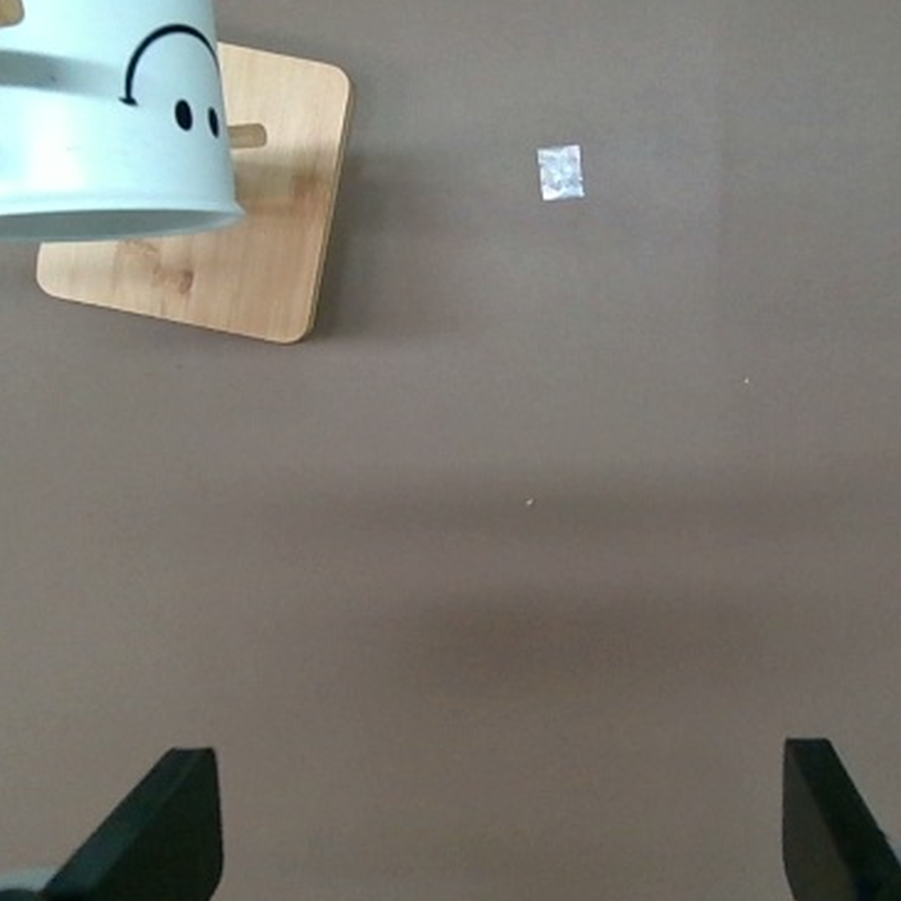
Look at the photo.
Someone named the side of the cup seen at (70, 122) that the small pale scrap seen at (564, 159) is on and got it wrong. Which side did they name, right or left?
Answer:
left
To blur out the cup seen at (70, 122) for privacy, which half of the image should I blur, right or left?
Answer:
left
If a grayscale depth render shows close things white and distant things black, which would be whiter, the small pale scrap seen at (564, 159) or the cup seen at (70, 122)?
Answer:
the cup
